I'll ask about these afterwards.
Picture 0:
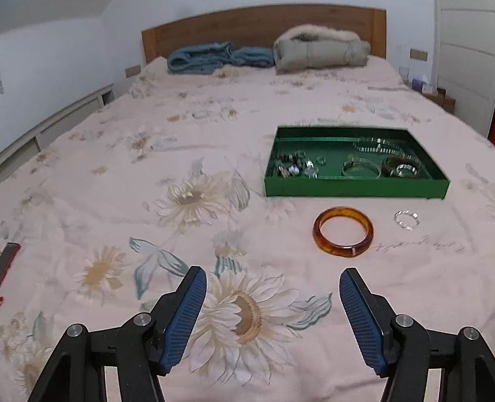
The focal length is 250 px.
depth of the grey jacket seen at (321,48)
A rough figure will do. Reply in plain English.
The depth of the grey jacket seen at (321,48) is 111 cm.
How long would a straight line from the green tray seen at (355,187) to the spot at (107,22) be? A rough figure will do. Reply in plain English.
In the real scene, the green tray seen at (355,187) and the spot at (107,22) are separated by 241 cm, point to point.
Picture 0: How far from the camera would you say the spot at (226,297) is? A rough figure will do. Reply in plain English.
From the look of it, the spot at (226,297) is 24 cm from the camera.
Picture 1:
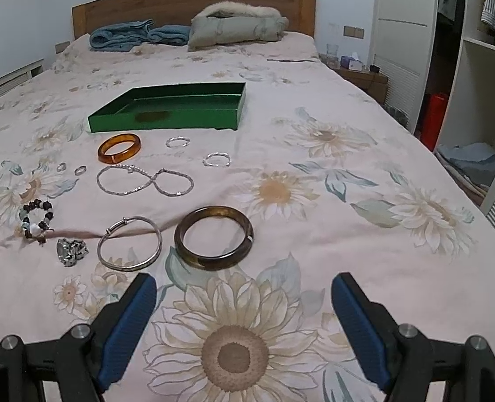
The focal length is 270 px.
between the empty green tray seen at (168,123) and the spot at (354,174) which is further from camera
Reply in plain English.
Of the empty green tray seen at (168,123) and the spot at (354,174), the more remote from the camera is the empty green tray seen at (168,123).
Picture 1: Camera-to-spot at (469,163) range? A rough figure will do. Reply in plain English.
The camera's distance to the spot at (469,163) comes out to 102 cm.
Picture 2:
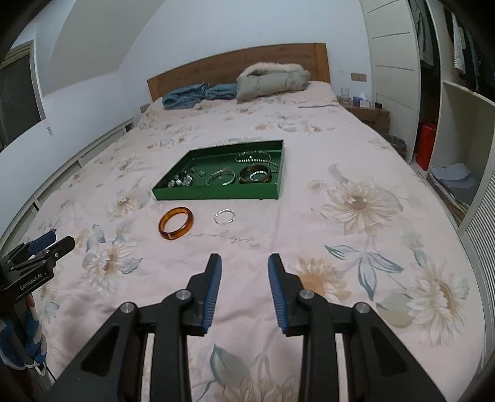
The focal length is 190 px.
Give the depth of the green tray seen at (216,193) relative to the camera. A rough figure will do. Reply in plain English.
The distance between the lens and the green tray seen at (216,193) is 38 cm.
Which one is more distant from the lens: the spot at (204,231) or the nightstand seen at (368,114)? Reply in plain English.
Depth comparison of the spot at (204,231) and the nightstand seen at (368,114): the farther is the nightstand seen at (368,114).
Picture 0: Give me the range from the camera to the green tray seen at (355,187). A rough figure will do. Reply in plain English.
From where the picture was taken, the green tray seen at (355,187) is about 33 cm away.
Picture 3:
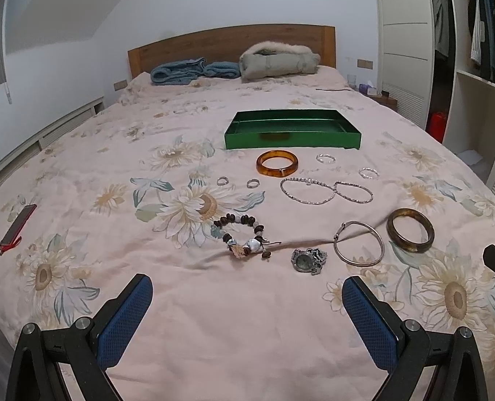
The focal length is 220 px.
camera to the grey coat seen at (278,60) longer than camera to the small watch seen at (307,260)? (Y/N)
Y
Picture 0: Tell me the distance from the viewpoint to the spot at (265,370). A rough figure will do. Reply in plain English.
The camera is separated from the spot at (265,370) by 18 cm.
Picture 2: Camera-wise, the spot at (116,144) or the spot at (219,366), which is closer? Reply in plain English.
Looking at the spot at (116,144) and the spot at (219,366), the camera sits closer to the spot at (219,366).
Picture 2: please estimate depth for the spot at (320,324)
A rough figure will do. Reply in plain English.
The spot at (320,324) lies at roughly 6 cm from the camera.
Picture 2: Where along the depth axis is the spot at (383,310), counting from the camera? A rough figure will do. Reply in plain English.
From where the picture was taken, the spot at (383,310) is about 15 cm away.
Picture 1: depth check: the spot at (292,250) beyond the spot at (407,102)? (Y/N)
N
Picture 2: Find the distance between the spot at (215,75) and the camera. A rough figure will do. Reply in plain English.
The spot at (215,75) lies at roughly 149 cm from the camera.
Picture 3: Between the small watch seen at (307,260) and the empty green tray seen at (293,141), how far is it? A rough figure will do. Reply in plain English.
distance from the empty green tray seen at (293,141) to the small watch seen at (307,260) is roughly 29 cm
